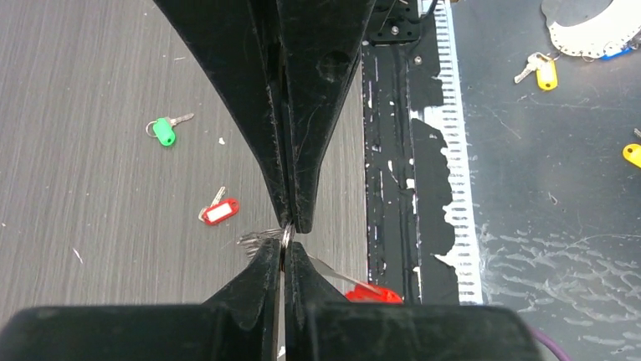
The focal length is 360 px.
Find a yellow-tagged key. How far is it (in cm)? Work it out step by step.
Pixel: (546, 73)
Endpoints: (545, 62), (548, 90)
Apparent size = sqrt((548 - 545)^2 + (90 - 62)^2) = 28 px
Actual size ≈ 3.7 cm
Distance = focal length * actual size / apparent size = 360 * 3.7 / 28 = 47.6 cm
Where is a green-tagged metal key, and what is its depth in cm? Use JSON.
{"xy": [161, 126], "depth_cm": 49.9}
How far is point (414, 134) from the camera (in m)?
0.47
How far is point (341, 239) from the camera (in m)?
0.44
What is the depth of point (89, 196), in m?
0.49
